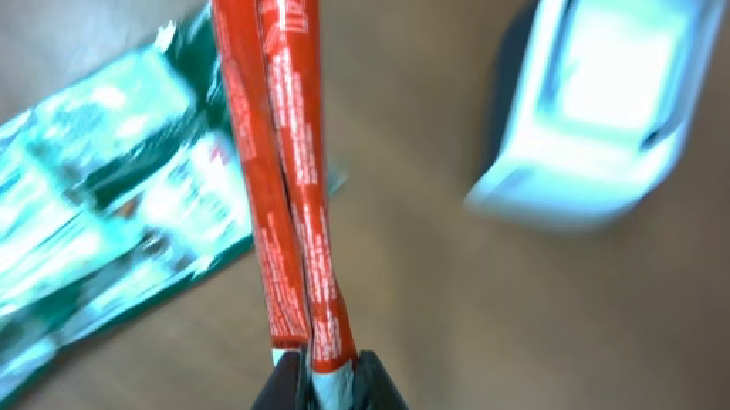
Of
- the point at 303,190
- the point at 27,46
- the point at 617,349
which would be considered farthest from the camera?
the point at 617,349

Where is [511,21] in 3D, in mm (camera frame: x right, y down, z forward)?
(100, -126, 323)

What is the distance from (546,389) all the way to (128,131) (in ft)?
0.939

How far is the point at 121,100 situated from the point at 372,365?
23.4 centimetres

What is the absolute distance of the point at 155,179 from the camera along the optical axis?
0.807 feet

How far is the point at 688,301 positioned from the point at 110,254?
350 mm

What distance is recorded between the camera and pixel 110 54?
268 millimetres

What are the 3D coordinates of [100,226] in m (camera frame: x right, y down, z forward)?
(-0.130, 0.011, 0.217)

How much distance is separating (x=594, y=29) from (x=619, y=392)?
0.702 feet

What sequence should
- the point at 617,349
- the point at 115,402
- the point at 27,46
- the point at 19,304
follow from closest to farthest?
the point at 19,304
the point at 115,402
the point at 27,46
the point at 617,349

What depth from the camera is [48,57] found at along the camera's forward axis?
10.26 inches

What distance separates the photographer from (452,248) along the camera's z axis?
0.287 meters

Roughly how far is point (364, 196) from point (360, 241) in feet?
0.091

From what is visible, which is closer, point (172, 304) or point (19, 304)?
point (19, 304)

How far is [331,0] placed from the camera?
301 millimetres

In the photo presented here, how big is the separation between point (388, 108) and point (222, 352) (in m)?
0.177

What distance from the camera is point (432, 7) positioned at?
1.032 ft

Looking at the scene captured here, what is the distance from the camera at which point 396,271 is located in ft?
0.910

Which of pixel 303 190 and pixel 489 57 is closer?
pixel 303 190

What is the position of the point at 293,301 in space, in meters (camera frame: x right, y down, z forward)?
(-0.014, 0.018, 0.086)

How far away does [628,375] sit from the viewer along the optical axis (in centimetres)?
29.4

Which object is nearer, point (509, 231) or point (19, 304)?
point (19, 304)

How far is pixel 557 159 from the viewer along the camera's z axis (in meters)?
0.246
